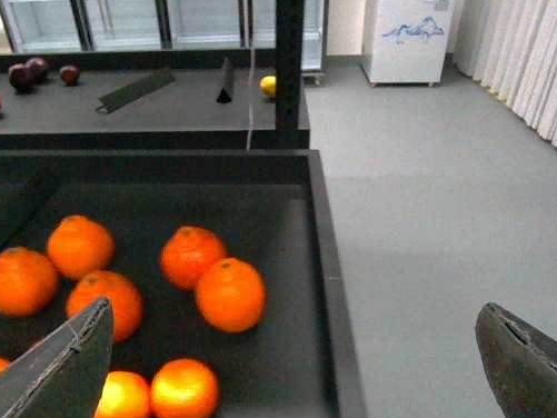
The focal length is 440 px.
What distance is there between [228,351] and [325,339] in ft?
0.428

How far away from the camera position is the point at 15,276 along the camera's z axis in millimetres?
594

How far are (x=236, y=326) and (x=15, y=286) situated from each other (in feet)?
1.028

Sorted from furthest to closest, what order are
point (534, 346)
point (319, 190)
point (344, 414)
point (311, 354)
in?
point (319, 190)
point (311, 354)
point (344, 414)
point (534, 346)

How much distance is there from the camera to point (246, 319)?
1.873 ft

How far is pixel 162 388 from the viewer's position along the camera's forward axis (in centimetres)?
46.3

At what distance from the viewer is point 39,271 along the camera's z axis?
61.7 centimetres

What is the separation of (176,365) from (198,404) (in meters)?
0.053

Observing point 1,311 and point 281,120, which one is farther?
point 281,120

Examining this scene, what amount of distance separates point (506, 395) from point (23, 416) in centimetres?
8.9

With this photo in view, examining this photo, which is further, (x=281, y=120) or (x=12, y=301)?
(x=281, y=120)

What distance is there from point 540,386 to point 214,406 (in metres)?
0.455

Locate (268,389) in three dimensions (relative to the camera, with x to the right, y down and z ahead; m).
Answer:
(-0.012, 0.217, 0.527)

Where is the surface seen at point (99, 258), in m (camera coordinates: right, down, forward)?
(-0.278, 0.077, 0.674)

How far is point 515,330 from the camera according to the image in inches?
3.51

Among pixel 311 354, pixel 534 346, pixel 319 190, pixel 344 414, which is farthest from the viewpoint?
pixel 319 190

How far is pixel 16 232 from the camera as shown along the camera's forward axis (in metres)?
0.806

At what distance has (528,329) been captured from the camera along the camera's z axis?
3.50 inches

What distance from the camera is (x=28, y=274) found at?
60.4 cm

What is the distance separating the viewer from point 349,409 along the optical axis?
449 mm

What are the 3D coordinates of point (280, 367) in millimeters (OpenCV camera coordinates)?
(3, 201, 557)
